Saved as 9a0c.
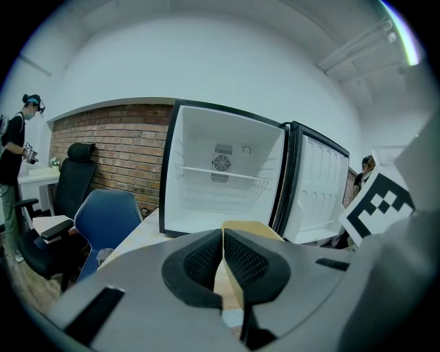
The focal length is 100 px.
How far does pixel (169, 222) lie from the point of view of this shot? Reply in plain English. Approximately 33.5 cm.
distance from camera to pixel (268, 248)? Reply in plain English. Around 6.4 cm.
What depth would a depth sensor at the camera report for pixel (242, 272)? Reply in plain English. Approximately 7.2 cm.
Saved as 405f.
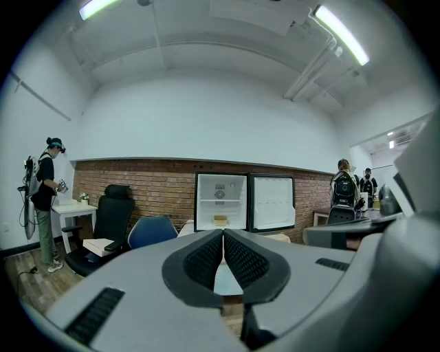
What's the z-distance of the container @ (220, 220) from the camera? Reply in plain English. The container @ (220, 220) sits about 82.4 cm away.
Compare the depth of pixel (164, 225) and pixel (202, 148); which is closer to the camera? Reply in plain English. Pixel (164, 225), by the look of it.
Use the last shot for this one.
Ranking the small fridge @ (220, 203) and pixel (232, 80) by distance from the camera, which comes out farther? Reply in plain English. It would be pixel (232, 80).
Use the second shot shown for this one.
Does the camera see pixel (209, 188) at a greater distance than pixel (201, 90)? no
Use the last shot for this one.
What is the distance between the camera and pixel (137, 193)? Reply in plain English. I'd say 108.8 cm.
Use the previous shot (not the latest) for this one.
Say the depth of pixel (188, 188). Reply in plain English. Maybe 53.1 cm.
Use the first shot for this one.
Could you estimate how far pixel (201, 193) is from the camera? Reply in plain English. 54.4 cm or so.
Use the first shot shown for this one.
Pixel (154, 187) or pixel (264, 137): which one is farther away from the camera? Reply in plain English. That's pixel (154, 187).
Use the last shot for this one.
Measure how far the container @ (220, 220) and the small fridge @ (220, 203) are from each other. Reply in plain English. Straight line: 20.5 cm.
